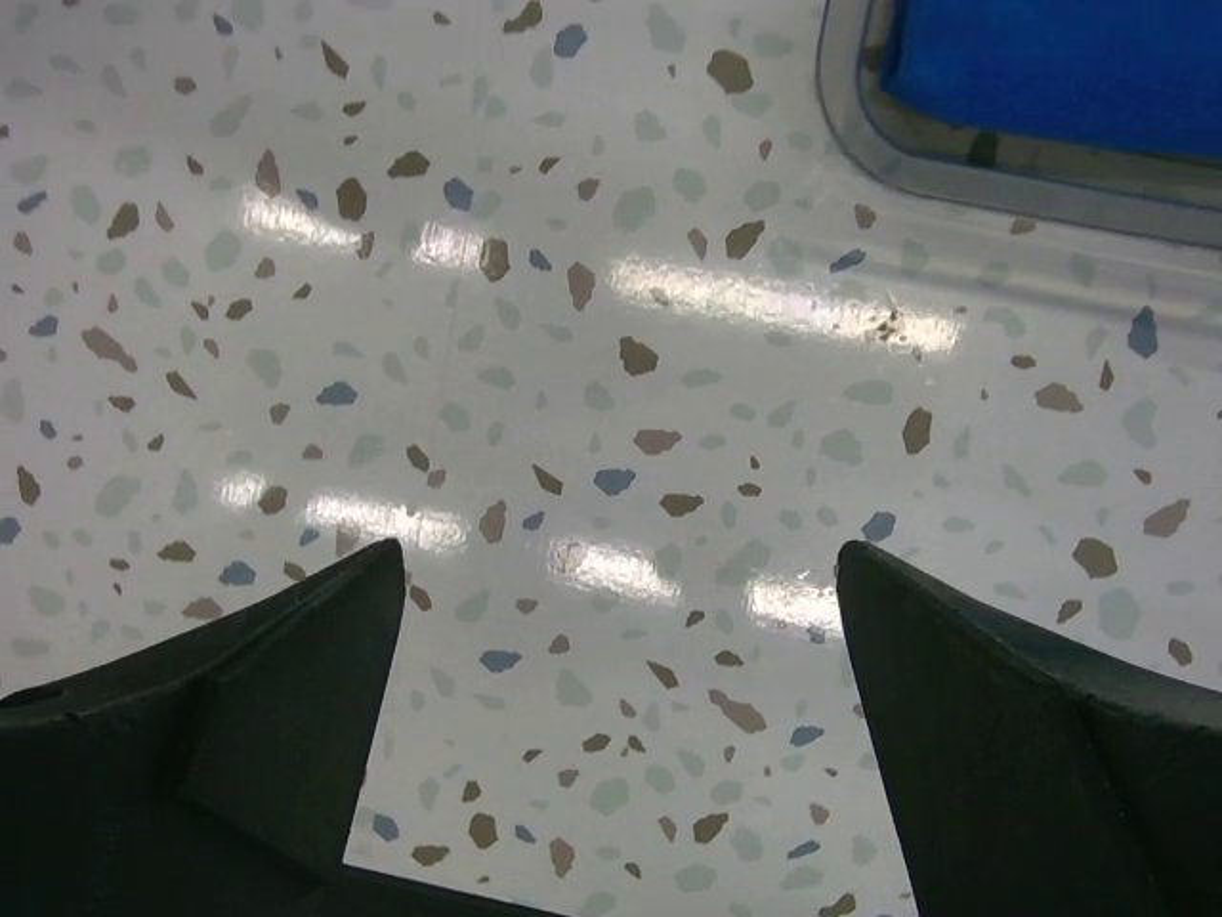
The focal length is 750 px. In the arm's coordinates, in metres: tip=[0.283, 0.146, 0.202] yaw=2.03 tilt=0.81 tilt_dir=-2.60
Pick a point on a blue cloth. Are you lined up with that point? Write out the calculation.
Blue cloth: pixel (1121, 75)
Where the gripper would land if lowered straight down: (661, 478)
Error right in the picture ≈ 0.169 m
Error up in the picture ≈ 0.152 m
Picture right, in the arm's axes = (cos(yaw), sin(yaw)) = (cos(2.03), sin(2.03)) = (-0.443, 0.896)
Picture up, in the arm's axes = (-sin(yaw), cos(yaw)) = (-0.896, -0.443)
Move = error right * picture right + error up * picture up = 0.169 * (-0.443, 0.896) + 0.152 * (-0.896, -0.443) = (-0.211, 0.084) m
Goal = tip + move = (0.283, 0.146) + (-0.211, 0.084) = (0.072, 0.230) m
Distance to move = sqrt((-0.211)^2 + 0.084^2) = 0.227 m
Lined up (within 0.02 m)? 0.227 >= 0.02, so no
